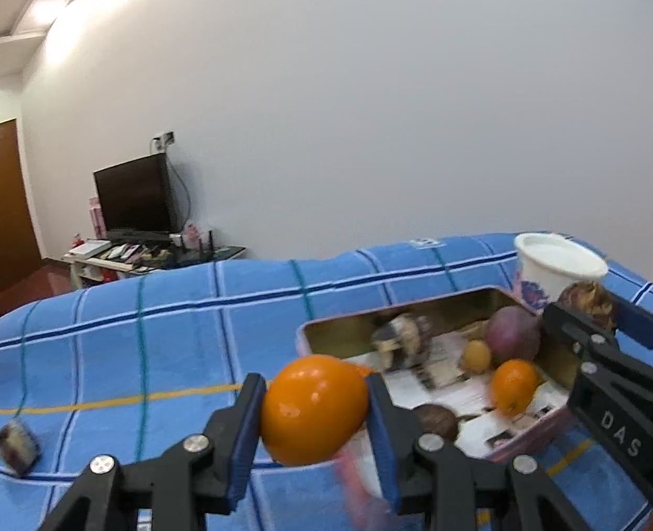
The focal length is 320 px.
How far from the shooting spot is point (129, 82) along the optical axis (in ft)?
4.903

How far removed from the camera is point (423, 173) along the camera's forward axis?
1.130 meters

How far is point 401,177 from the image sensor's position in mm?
1168

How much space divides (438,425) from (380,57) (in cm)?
123.7

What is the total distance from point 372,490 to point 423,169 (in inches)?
45.73

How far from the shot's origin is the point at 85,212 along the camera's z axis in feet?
7.054

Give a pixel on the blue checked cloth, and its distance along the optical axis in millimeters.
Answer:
(166, 337), 251 millimeters

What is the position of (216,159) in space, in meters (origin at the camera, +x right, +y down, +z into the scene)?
(-0.533, -0.536, 1.460)

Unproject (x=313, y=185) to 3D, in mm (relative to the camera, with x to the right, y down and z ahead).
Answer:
(-54, -338, 1325)

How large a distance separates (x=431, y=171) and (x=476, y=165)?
17.5cm

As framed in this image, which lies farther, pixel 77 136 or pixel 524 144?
pixel 77 136

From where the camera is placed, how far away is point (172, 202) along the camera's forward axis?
1535 mm

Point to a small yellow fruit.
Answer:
[476, 357]

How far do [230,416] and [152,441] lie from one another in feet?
0.512

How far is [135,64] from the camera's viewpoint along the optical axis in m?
1.426

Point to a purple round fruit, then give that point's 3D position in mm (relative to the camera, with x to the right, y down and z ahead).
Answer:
(512,333), at (148, 50, 219)

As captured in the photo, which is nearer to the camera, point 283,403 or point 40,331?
point 283,403

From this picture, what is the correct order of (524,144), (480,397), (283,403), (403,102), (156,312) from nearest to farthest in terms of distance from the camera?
1. (283,403)
2. (480,397)
3. (156,312)
4. (524,144)
5. (403,102)

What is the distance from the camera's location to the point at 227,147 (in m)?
1.417

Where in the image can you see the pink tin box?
[522, 431]

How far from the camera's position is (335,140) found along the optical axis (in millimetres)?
1216
